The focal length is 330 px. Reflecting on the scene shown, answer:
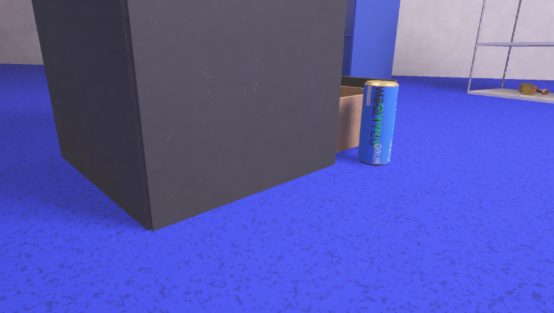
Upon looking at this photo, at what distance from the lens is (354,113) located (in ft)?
1.928

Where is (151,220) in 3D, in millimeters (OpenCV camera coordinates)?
(-127, 65, 336)

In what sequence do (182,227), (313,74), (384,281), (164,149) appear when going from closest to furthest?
(384,281) → (164,149) → (182,227) → (313,74)

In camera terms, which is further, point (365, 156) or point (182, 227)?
point (365, 156)

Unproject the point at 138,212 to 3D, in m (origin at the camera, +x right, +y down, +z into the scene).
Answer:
(-0.147, 0.060, 0.350)

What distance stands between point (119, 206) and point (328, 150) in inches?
12.15

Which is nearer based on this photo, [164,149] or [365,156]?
[164,149]

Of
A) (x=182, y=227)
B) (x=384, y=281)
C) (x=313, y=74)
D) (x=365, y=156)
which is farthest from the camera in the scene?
(x=365, y=156)

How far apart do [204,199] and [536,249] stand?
0.338 m

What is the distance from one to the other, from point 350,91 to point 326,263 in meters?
0.511

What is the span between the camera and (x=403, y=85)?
192.5cm

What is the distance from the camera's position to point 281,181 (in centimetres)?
46.4

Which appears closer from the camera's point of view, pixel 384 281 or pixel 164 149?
pixel 384 281

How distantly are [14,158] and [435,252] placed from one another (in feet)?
2.107

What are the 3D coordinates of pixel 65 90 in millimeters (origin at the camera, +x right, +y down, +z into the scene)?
(-294, -91, 460)

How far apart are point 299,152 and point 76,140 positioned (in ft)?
1.053

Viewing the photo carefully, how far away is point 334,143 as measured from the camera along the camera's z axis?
1.750ft

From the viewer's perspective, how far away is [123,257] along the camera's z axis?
296mm

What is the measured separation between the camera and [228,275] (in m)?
0.275

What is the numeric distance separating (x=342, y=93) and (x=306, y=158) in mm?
310

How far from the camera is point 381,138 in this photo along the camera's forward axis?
52.7 centimetres

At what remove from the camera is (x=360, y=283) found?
268mm

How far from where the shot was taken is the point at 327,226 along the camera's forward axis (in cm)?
35.4
